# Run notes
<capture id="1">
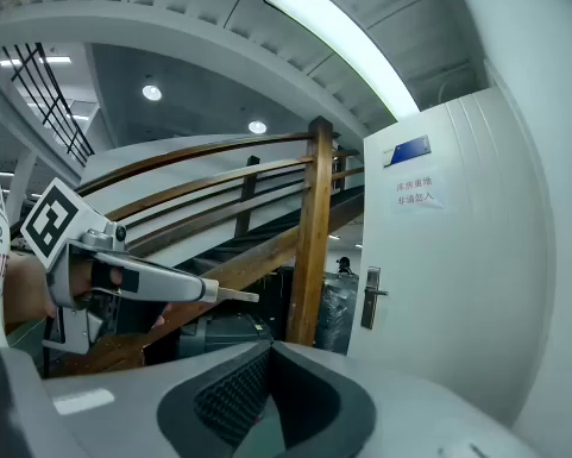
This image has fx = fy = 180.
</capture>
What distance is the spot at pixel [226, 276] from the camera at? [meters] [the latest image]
1.01
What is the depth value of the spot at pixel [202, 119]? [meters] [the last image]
2.24
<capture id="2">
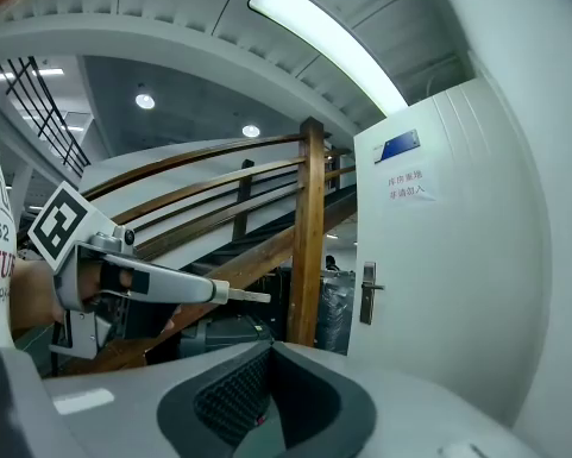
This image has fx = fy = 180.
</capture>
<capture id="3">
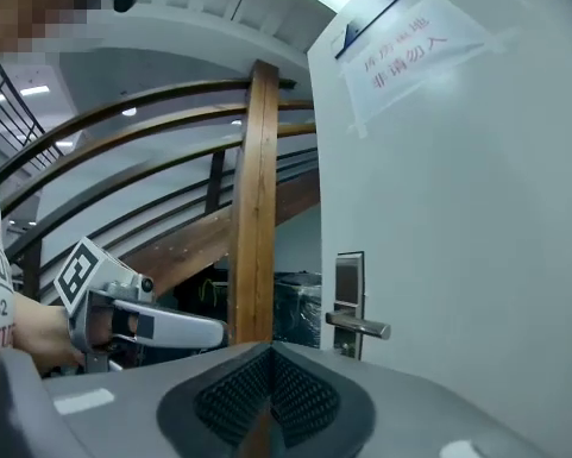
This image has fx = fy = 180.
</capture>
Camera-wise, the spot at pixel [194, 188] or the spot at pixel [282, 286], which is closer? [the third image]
spot at pixel [282, 286]
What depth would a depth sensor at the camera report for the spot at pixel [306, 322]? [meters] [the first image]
1.14
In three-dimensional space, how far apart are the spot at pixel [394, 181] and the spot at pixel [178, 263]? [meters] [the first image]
2.32
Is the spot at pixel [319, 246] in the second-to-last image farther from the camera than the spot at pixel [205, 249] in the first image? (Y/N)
N
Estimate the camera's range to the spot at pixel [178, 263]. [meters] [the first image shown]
2.00
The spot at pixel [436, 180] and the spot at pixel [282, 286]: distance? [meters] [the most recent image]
0.99
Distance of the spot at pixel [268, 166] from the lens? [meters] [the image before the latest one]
1.20
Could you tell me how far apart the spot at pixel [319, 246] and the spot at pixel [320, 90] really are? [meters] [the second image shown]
1.40
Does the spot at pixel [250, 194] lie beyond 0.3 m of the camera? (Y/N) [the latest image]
Y
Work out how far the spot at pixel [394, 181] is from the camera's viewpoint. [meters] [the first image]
0.95
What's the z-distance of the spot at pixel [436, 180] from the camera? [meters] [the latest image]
0.23
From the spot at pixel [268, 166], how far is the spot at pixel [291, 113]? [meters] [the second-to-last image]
0.69
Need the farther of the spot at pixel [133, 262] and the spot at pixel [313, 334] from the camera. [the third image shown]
spot at pixel [313, 334]
